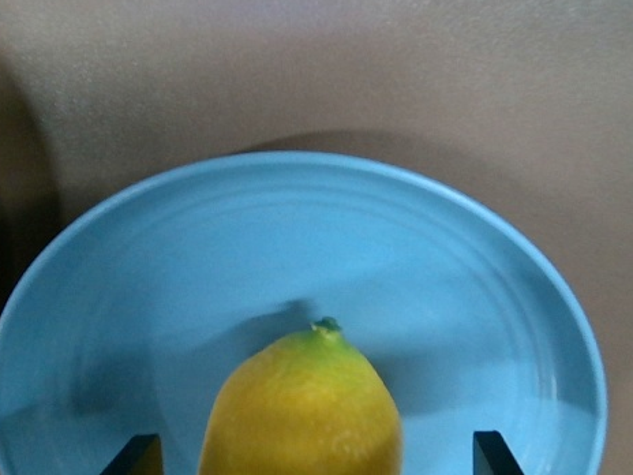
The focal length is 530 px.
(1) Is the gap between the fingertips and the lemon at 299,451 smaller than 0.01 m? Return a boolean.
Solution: false
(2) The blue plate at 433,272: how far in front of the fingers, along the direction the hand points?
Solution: approx. 0.6 cm
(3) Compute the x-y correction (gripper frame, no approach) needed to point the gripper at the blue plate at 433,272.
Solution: 3.5 cm to the right, 5.2 cm up
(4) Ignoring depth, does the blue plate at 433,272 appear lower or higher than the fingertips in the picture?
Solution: higher
